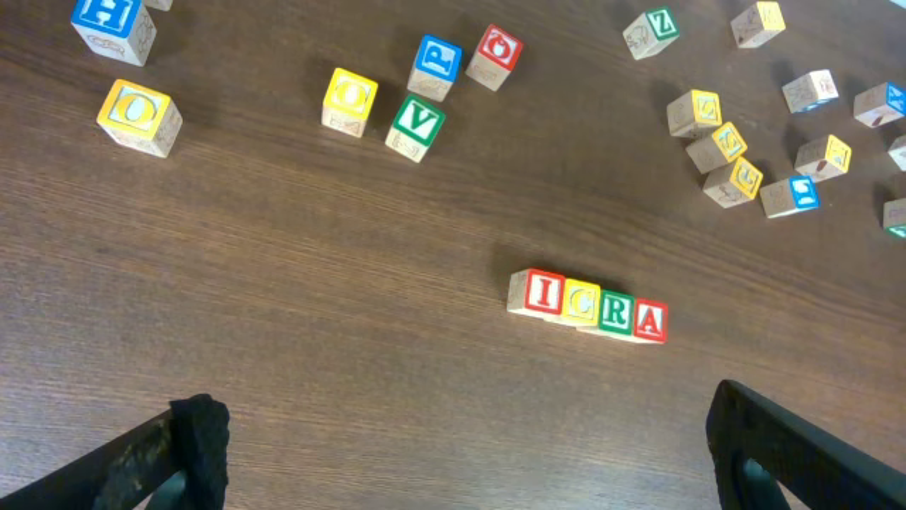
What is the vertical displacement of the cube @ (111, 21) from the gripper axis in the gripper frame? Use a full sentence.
For the arm to point straight at the cube @ (111, 21), its up/down shift in the gripper's own frame is 7.8 cm up.

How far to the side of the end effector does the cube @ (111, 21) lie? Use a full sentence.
I need to move sideways to line up with the cube @ (111, 21), and the move is 20.4 cm to the left.

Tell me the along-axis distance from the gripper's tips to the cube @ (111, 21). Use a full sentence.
To be level with the cube @ (111, 21), the gripper must still advance 23.4 cm.

